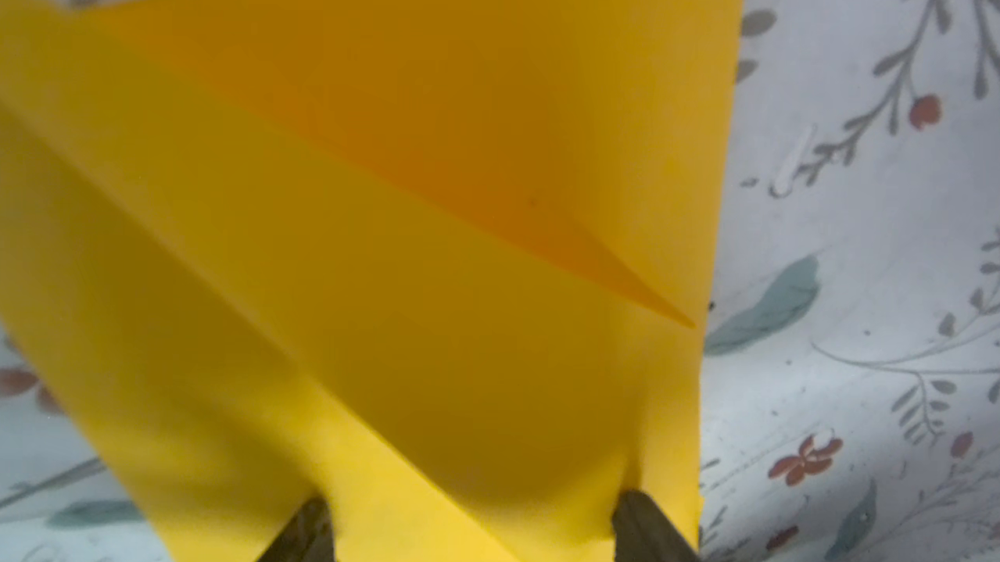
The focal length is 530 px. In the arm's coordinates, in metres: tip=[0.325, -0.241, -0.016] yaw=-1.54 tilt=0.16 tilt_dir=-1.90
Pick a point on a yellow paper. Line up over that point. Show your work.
Yellow paper: pixel (322, 211)
Spot straight below the gripper: (471, 510)
Error right in the image ≈ -0.019 m
Error up in the image ≈ 0.059 m
Image right, in the arm's axes = (cos(yaw), sin(yaw)) = (cos(-1.54), sin(-1.54)) = (0.031, -1.000)
Image up, in the arm's axes = (-sin(yaw), cos(yaw)) = (1.000, 0.031)
Move = error right × image right + error up × image up = -0.019 × (0.031, -1.000) + 0.059 × (1.000, 0.031) = (0.058, 0.021) m
New position = tip + move = (0.325, -0.241) + (0.058, 0.021) = (0.383, -0.220) m
Length of the move = √(0.058² + 0.021²) = 0.062 m
Lined up already (within 0.02 m)? 0.062 ≥ 0.02, so no
